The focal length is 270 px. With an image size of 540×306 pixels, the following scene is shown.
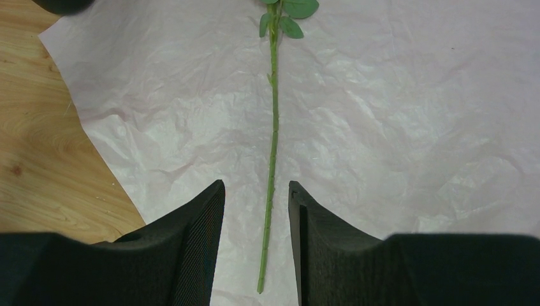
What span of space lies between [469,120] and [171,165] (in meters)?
0.313

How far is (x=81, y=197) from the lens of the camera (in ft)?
1.083

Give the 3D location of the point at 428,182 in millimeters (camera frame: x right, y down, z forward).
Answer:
(153, 29, 264)

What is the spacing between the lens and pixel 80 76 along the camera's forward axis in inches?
13.69

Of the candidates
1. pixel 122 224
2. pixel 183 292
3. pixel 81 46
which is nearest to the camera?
pixel 183 292

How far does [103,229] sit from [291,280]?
226 millimetres

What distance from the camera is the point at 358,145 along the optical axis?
0.933 feet

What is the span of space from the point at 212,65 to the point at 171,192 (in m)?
0.155

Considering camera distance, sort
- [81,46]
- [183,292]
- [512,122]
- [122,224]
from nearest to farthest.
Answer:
[183,292] → [512,122] → [122,224] → [81,46]

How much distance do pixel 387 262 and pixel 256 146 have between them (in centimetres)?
27.0

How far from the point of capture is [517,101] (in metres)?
0.261

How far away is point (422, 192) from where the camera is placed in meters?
0.264

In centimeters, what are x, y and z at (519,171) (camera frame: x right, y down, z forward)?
(22.3, 1.6, 24.5)

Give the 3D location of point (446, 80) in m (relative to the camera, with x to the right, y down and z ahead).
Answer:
(0.177, -0.073, 0.273)

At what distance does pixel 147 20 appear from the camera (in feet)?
1.125

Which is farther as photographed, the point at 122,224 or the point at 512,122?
the point at 122,224

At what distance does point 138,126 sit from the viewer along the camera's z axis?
0.314m

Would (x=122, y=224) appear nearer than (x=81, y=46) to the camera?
Yes

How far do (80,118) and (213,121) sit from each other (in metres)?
0.158

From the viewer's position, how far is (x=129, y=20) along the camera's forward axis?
34.9cm

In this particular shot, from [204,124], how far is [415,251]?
0.976 feet

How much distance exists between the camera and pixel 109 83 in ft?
1.115

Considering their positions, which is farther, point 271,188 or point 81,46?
point 81,46
